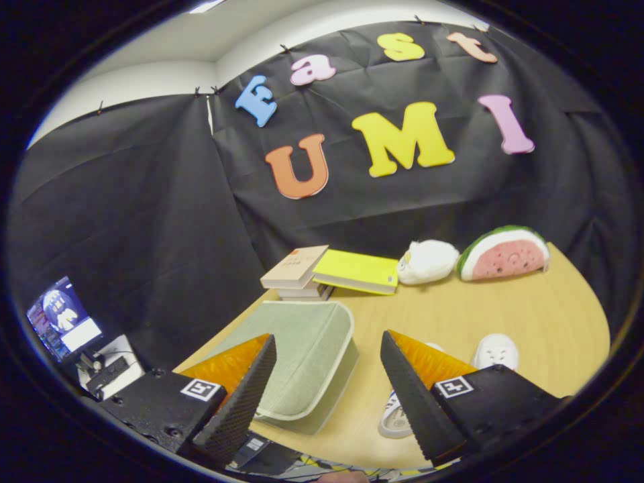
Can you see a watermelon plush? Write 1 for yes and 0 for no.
1
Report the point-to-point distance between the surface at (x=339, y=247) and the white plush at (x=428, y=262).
approximately 49.0 centimetres
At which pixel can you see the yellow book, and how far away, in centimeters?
(x=357, y=271), 64.9 centimetres
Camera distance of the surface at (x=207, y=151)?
approximately 99.0 centimetres
